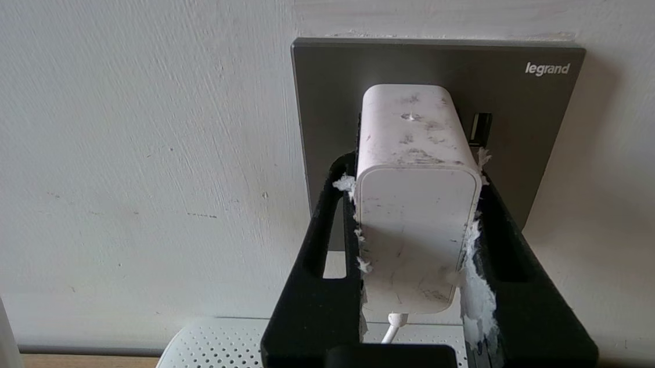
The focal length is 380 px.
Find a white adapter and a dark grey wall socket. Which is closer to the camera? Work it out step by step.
White adapter: at (416, 195), depth: about 9.3 cm
Dark grey wall socket: at (507, 80), depth: about 11.5 cm
Depths: 9.3 < 11.5
Closer to the camera: white adapter
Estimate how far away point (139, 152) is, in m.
0.143
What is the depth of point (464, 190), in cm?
9.1
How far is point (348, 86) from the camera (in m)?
0.116
